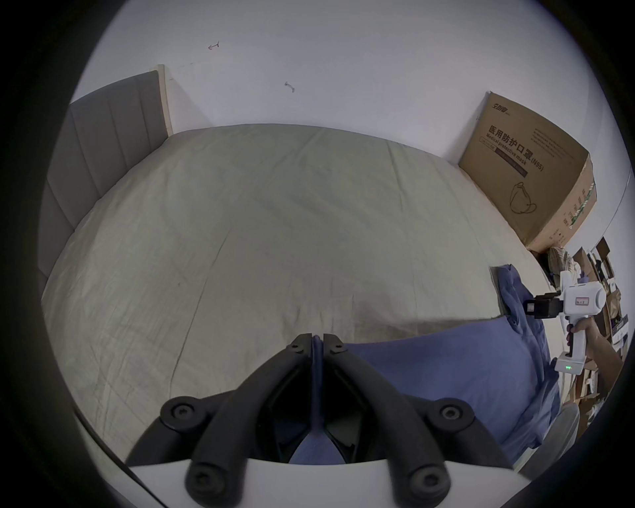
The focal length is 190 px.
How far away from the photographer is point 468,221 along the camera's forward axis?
1.278 ft

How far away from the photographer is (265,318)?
0.192m

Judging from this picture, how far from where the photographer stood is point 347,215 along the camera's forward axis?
0.315 meters

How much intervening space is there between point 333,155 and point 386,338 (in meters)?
0.465

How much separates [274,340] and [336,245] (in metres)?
0.155

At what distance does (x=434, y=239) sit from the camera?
31.5 cm

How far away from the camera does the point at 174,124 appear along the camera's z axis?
22.93 inches

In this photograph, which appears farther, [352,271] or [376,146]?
[376,146]

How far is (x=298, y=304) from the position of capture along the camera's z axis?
0.208 meters

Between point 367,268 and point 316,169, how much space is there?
27.4cm

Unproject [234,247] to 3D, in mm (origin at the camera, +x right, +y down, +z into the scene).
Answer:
(-115, -10, 244)

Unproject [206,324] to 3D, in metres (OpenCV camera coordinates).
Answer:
(-0.123, 0.077, 0.176)

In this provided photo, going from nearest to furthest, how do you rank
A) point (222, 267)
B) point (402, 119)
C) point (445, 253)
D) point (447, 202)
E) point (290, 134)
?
point (222, 267), point (445, 253), point (447, 202), point (290, 134), point (402, 119)

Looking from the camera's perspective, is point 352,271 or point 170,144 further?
point 170,144

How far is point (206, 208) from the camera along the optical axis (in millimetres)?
286

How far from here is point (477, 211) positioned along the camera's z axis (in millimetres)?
449

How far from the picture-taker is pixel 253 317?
7.49 inches

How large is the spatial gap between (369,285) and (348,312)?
49mm

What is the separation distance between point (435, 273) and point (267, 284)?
0.253 meters

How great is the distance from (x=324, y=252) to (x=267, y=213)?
0.116 meters

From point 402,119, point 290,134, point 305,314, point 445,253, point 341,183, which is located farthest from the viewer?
point 402,119

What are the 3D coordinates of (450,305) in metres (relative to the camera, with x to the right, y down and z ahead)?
(0.198, 0.077, 0.229)

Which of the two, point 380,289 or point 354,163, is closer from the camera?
point 380,289
